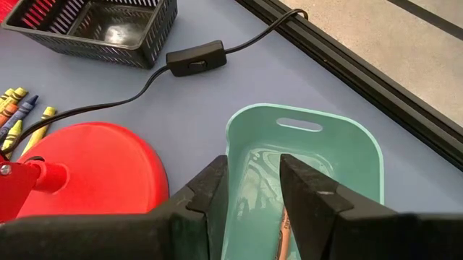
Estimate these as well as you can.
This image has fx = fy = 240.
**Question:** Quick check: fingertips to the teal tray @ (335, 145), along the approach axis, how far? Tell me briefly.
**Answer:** Roughly 0.074 m ahead of the tips.

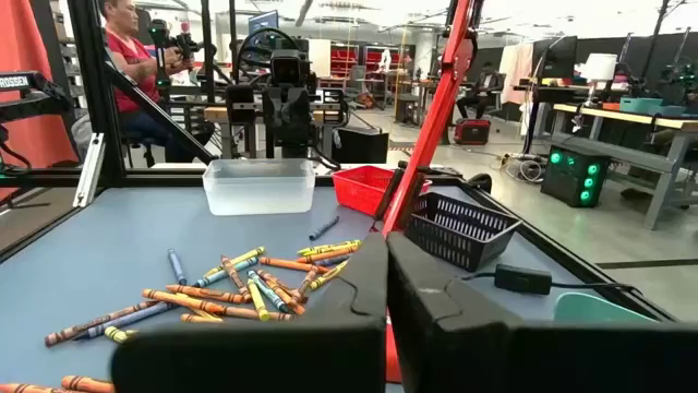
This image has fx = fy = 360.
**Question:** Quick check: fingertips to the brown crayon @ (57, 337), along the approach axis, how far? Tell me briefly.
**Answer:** Roughly 0.147 m ahead of the tips.

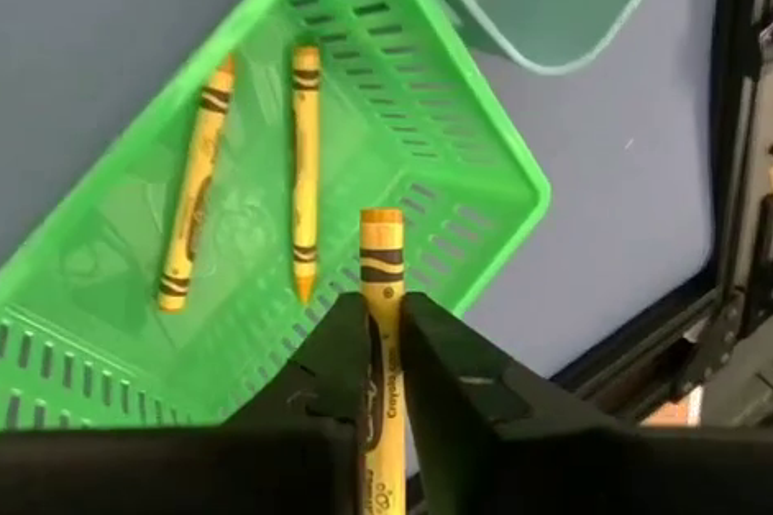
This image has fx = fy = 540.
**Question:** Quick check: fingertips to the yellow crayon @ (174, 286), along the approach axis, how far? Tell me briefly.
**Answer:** Roughly 0.059 m ahead of the tips.

